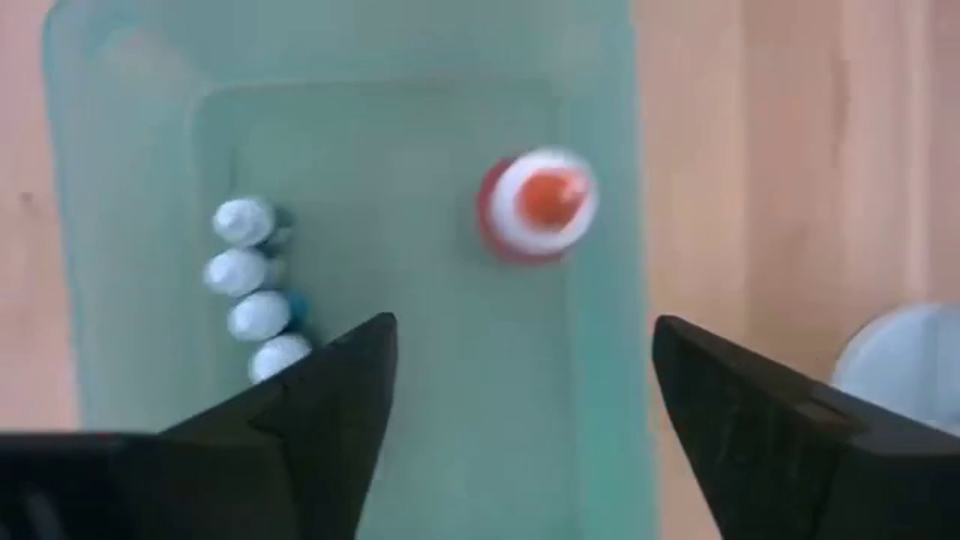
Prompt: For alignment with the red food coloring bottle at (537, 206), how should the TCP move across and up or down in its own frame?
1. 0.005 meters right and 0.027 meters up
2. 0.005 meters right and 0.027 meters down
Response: 1. 0.005 meters right and 0.027 meters up

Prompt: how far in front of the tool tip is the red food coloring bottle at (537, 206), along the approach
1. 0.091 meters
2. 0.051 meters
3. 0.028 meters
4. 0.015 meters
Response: 3. 0.028 meters

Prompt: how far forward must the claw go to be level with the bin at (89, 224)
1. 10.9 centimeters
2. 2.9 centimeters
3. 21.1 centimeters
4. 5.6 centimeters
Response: 1. 10.9 centimeters

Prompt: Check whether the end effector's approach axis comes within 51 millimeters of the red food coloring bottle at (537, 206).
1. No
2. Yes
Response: 2. Yes

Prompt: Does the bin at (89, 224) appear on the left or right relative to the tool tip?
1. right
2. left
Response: 2. left

